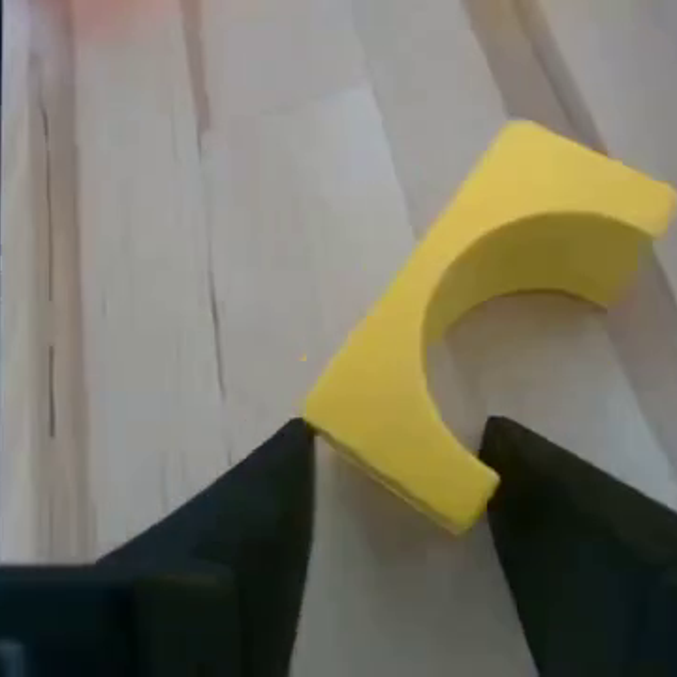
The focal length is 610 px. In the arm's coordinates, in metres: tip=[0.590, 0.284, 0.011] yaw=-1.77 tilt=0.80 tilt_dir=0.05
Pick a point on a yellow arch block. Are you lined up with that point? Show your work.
Yellow arch block: at (416, 311)
Going straight down, the gripper lands at: (402, 445)
Gap right in the picture ≈ 0.007 m
Gap up in the picture ≈ 0.012 m
Picture right, in the arm's axes = (cos(yaw), sin(yaw)) = (cos(-1.77), sin(-1.77)) = (-0.198, -0.980)
Picture up, in the arm's axes = (-sin(yaw), cos(yaw)) = (0.980, -0.198)
Move = gap right × picture right + gap up × picture up = 0.007 × (-0.198, -0.980) + 0.012 × (0.980, -0.198) = (0.010, -0.009) m
New position = tip + move = (0.590, 0.284) + (0.010, -0.009) = (0.600, 0.275) m
Distance to move = √(0.010² + (-0.009)²) = 0.013 m
Lined up (within 0.02 m)? 0.013 < 0.02, so yes
